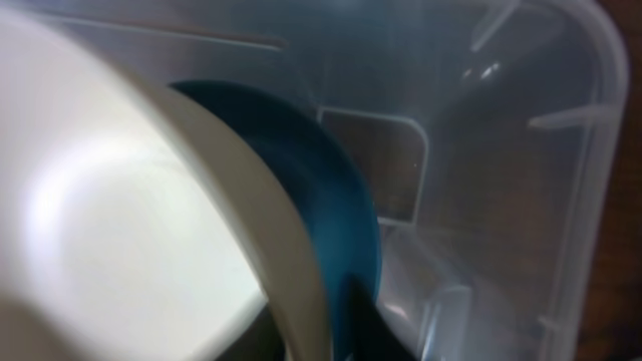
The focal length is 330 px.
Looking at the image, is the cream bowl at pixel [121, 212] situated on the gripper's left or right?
Going by the photo, left.
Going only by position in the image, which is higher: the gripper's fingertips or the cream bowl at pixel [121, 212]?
The cream bowl at pixel [121, 212] is higher in the image.
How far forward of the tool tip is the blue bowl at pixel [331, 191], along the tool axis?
Close to 6.4 centimetres.
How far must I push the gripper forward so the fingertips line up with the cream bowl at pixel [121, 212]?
Roughly 4.3 centimetres ahead of the tips.
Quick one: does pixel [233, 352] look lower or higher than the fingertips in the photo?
In the photo, pixel [233, 352] appears lower than the fingertips.
